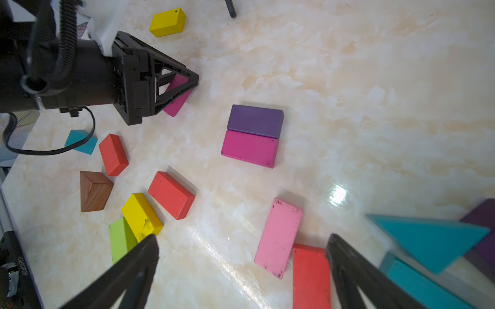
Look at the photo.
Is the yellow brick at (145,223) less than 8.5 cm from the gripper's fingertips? No
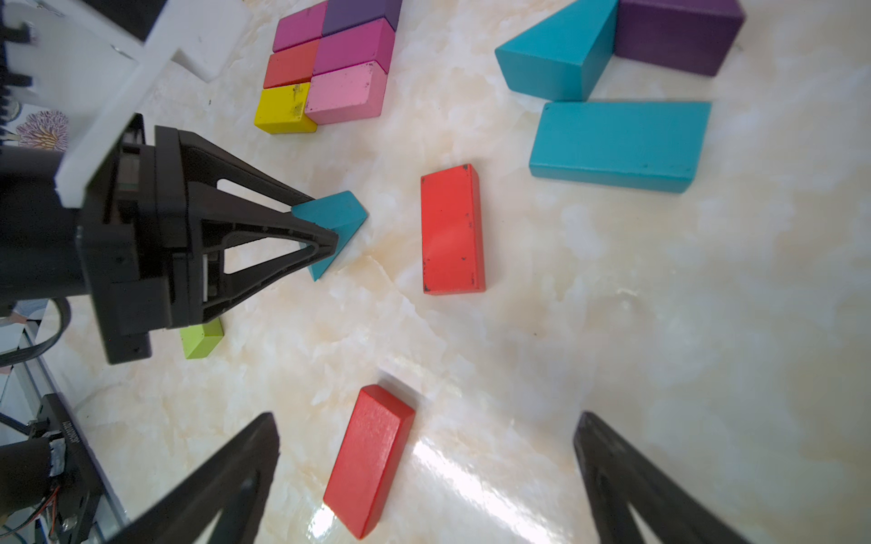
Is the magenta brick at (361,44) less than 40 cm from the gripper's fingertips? Yes
